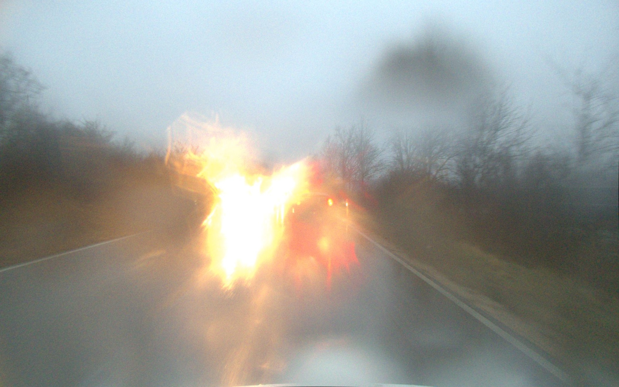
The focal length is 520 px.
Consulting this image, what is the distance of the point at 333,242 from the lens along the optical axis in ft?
59.1

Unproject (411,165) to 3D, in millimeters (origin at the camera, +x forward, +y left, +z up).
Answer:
(27445, -5099, 1264)

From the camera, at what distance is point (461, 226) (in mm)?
19523

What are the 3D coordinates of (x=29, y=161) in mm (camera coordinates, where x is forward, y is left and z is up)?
(19747, 10815, 1056)

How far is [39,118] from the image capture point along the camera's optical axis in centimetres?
2318

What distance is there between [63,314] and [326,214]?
12368 mm

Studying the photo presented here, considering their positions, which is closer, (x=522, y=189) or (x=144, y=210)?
(x=522, y=189)

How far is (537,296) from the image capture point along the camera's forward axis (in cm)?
819

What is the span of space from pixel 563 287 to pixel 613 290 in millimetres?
810

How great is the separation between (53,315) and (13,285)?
7.63 ft

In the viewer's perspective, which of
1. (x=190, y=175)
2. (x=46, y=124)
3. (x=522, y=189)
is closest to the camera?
(x=522, y=189)

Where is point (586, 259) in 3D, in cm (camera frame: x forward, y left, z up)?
(1072, -560, -136)

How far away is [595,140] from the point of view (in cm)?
1222

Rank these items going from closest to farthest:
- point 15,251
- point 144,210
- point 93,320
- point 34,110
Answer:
point 93,320 → point 15,251 → point 34,110 → point 144,210

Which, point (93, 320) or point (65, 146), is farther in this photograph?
point (65, 146)

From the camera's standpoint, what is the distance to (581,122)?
12446 mm

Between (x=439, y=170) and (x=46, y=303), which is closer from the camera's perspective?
(x=46, y=303)

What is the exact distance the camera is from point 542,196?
13020mm

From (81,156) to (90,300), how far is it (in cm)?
1945

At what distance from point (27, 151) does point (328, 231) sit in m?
12.5

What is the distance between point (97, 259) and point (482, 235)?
441 inches

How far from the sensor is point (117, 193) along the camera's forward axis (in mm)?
28253

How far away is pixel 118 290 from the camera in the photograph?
26.2 ft
